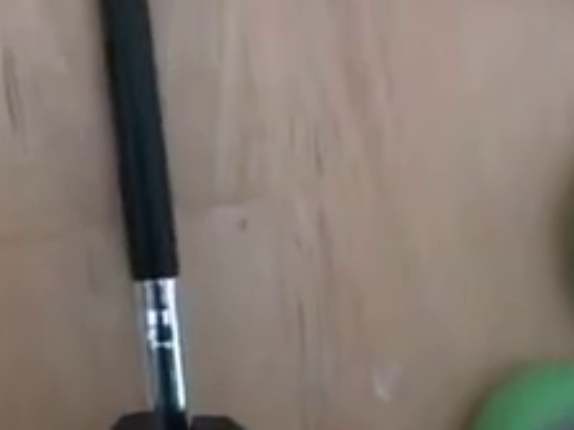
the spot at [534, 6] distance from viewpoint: 0.134 m
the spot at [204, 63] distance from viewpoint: 0.120 m
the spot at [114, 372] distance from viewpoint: 0.115 m
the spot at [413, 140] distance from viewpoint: 0.129 m
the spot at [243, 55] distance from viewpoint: 0.121 m
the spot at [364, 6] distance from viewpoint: 0.127 m
